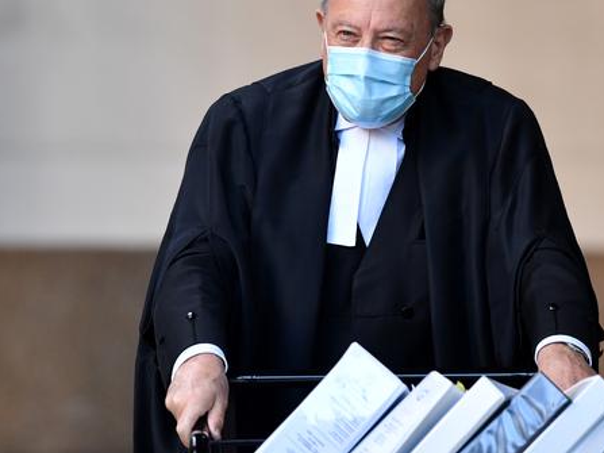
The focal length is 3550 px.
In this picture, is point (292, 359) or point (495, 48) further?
point (495, 48)

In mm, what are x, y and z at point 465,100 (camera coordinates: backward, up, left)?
(-7374, 261, -340)

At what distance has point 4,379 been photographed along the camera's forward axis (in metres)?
17.9

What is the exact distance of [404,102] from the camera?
6.89 meters

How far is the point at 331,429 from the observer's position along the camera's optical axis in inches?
215

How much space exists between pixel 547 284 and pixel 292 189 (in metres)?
0.68

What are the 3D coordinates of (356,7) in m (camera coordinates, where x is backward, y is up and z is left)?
(-6.63, 0.41, -0.10)

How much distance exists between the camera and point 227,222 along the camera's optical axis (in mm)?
7032

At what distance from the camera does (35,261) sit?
17968 millimetres

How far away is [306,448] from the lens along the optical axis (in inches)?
215

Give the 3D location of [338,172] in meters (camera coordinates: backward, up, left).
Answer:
(-7.22, 0.11, -0.07)

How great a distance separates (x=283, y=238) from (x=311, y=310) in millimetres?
167

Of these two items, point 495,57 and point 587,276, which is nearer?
point 587,276

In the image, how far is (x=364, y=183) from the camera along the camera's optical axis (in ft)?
23.6

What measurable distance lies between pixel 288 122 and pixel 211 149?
0.17 m

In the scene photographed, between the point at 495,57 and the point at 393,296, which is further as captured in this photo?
the point at 495,57

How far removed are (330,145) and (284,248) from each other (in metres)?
0.29

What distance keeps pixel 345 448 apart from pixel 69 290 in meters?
12.6

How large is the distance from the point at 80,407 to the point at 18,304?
0.61 meters

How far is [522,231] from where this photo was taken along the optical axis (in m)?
6.96

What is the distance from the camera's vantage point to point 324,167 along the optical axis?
718cm
